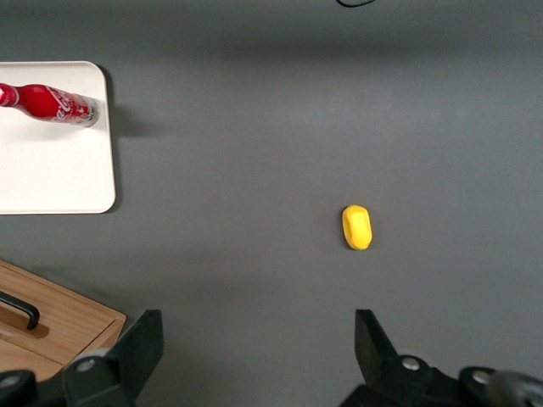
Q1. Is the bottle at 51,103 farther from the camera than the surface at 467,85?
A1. no

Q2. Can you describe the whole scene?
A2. A plain grey surface fills most of the view, with a small, rounded yellow object lying on it right of centre. At the upper left, a red bottle lies on its side on a pale tray, and below that is the corner of a wooden piece with a black handle. Two black gripper fingers reach in from the bottom, and a bit of something dark shows at the top edge.

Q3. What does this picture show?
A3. It shows a grey surface with a red bottle on a white tray, a small yellow object, part of a wooden box or drawer with a black handle, and black gripper parts along the bottom edge.

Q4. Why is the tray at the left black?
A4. The tray at the left isn't black; it's white or off-white.

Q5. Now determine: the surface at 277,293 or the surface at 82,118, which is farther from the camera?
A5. the surface at 277,293

